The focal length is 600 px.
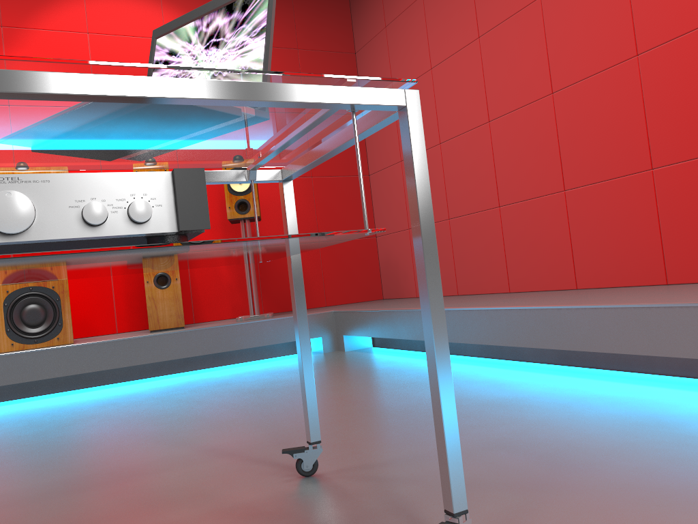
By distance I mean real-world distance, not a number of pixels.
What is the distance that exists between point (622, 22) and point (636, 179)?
0.70 metres

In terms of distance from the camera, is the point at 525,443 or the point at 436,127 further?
the point at 436,127

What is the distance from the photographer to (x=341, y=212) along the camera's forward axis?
472 cm

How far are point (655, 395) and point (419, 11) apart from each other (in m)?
3.14

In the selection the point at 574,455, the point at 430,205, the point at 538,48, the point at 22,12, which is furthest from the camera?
the point at 22,12

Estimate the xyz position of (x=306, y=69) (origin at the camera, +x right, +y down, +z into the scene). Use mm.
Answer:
(-331, -1489, 4692)

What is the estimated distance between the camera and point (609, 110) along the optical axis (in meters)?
2.78

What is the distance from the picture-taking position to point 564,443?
136 centimetres

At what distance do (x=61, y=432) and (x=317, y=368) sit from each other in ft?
4.18

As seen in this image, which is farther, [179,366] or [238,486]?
[179,366]

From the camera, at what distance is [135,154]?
110cm

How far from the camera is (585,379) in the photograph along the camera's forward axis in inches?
80.4

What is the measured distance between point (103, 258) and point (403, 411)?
1287 mm

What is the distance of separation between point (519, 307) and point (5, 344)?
258cm

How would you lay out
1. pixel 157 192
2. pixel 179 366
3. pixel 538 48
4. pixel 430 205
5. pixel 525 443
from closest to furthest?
pixel 157 192
pixel 430 205
pixel 525 443
pixel 538 48
pixel 179 366

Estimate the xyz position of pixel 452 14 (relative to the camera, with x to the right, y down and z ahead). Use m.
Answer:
(0.64, -1.53, 3.74)

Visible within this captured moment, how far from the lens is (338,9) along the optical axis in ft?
15.9

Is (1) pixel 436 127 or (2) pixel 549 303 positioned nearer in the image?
(2) pixel 549 303

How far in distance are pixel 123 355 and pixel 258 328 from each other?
2.46ft

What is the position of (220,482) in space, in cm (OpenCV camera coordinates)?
(-29, 49, 135)

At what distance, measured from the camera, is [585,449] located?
130 cm

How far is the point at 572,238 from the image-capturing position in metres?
3.03

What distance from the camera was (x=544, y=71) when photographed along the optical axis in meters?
3.10
